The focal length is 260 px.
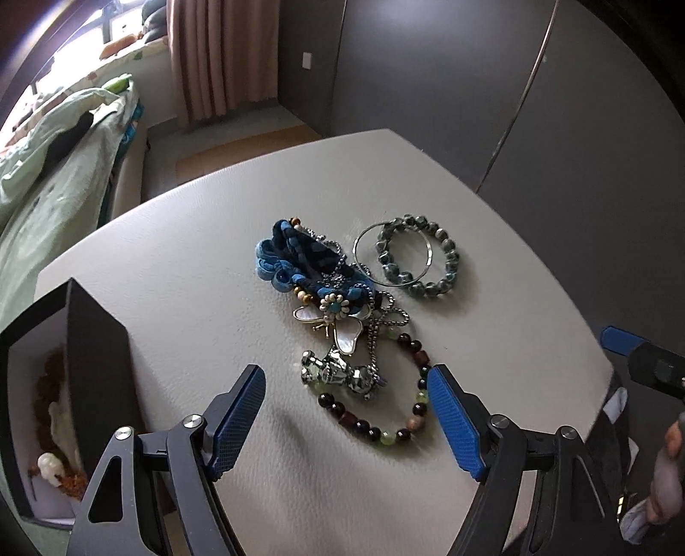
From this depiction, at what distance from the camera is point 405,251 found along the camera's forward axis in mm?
175

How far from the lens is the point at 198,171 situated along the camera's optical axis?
886 mm

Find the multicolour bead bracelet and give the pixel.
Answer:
(385,411)

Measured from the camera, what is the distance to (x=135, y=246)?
0.507ft

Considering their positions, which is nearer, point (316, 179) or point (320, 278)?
point (320, 278)

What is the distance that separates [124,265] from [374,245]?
0.187 m

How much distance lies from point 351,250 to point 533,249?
525mm

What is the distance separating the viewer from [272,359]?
5.14 inches

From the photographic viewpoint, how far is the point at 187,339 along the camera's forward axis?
0.129m

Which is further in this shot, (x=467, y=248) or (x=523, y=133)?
(x=523, y=133)

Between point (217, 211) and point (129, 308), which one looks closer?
point (129, 308)

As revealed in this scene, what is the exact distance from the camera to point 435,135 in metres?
0.573

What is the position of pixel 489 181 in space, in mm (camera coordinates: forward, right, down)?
(505, 338, -270)

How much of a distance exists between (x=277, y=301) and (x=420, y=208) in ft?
0.439

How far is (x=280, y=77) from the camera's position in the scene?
3.641 feet

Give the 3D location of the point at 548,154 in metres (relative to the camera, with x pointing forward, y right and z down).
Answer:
(0.342, 0.399, -0.280)

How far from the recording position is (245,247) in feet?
0.537

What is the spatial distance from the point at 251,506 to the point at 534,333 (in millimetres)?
202

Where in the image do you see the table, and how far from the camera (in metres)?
(180, 274), 0.148 metres
